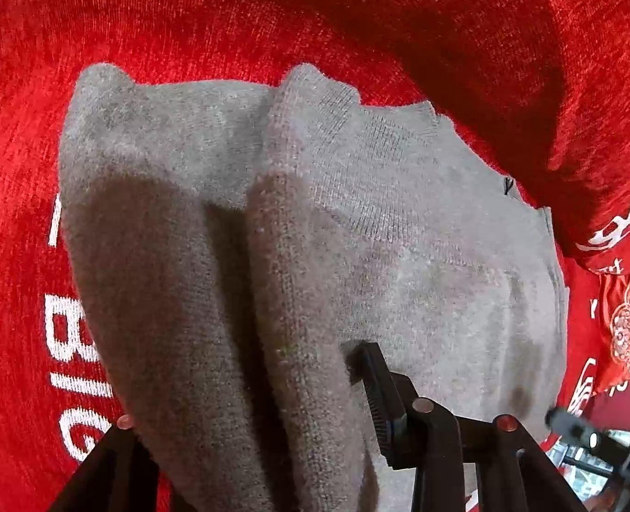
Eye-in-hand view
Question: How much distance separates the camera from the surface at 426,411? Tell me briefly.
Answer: The depth of the surface at 426,411 is 8.0cm.

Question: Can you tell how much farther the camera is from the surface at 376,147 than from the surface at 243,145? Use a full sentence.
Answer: Relative to the surface at 243,145, the surface at 376,147 is further back by 3.6cm.

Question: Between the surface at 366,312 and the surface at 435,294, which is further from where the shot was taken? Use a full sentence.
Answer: Of the surface at 435,294 and the surface at 366,312, the more remote from the camera is the surface at 435,294.

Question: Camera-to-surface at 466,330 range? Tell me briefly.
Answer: The surface at 466,330 lies at roughly 17.7cm from the camera.

